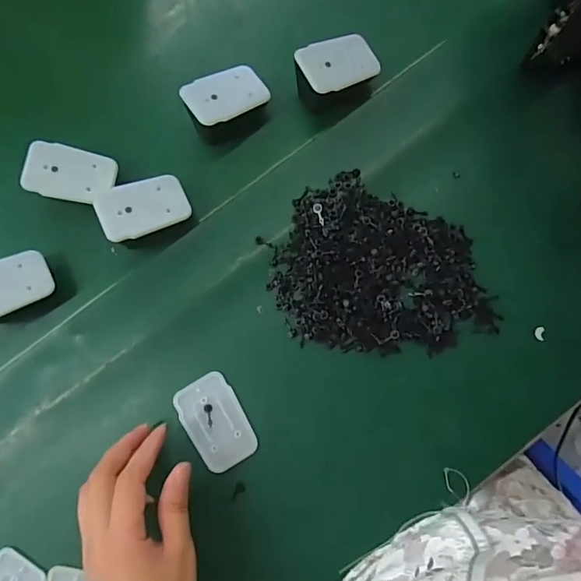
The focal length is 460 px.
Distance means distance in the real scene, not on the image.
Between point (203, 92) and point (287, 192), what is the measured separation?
0.10 m

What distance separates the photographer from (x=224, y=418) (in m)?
0.36

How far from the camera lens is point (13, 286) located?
36.7 centimetres

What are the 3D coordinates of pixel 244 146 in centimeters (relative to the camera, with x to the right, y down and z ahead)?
(-4.0, -12.6, 40.5)

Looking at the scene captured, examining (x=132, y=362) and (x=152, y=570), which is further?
(x=132, y=362)

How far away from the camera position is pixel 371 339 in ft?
1.20

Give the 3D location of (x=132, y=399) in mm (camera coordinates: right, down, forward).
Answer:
(-126, 87, 372)

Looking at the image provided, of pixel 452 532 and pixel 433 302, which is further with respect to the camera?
pixel 433 302

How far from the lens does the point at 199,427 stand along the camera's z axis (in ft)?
1.19

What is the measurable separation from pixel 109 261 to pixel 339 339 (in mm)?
206

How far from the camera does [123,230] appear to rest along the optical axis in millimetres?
360

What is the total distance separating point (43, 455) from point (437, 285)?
1.122ft

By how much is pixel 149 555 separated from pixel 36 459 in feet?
0.48

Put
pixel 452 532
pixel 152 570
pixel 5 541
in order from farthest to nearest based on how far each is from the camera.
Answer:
pixel 5 541
pixel 152 570
pixel 452 532

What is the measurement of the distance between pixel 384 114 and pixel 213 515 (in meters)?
0.35

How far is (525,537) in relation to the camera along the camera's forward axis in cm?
20.5

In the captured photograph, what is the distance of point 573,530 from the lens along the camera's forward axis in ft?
0.66

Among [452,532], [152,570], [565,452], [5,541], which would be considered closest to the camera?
[452,532]

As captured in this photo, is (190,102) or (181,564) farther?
(190,102)

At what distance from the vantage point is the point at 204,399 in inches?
14.34

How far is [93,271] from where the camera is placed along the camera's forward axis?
398mm

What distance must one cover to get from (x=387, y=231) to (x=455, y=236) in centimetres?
5.6

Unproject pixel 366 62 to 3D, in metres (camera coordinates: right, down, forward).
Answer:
(0.063, -0.190, 0.387)
